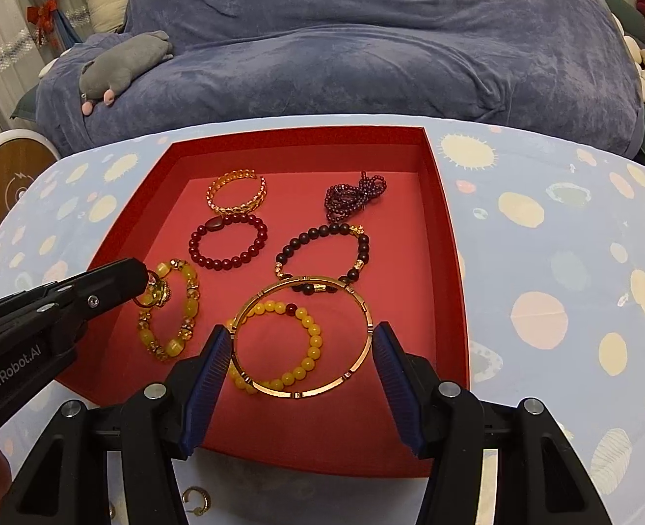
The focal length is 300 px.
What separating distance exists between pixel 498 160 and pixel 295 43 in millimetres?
753

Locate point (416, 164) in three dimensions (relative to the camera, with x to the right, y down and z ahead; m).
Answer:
(0.084, -0.087, 0.253)

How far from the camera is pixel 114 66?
71.5 centimetres

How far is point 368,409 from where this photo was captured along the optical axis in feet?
0.50

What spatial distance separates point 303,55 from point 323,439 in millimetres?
831

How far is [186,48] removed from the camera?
0.99m

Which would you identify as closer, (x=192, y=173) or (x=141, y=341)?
(x=141, y=341)

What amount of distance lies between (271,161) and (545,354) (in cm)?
27.4

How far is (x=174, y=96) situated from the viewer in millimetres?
718

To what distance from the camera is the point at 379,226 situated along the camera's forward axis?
0.751 ft

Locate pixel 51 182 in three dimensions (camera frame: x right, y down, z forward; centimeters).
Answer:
(-51.9, -15.4, 39.6)

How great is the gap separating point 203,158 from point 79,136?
1003 millimetres

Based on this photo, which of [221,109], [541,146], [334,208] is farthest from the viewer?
[221,109]

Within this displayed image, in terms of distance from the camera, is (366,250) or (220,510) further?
(366,250)

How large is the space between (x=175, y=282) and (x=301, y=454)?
0.16 m

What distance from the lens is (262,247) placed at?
229 millimetres

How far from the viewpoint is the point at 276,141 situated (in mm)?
253

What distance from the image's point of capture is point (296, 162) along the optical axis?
0.27 meters

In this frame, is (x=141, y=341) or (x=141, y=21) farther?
(x=141, y=21)

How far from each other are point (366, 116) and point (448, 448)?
36.3 cm

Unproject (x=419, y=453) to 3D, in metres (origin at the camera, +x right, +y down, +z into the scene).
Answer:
(0.026, 0.050, 0.066)

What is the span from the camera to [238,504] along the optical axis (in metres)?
0.12

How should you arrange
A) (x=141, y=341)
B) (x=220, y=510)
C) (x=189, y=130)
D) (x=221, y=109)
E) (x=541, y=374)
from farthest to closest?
(x=221, y=109)
(x=189, y=130)
(x=141, y=341)
(x=541, y=374)
(x=220, y=510)
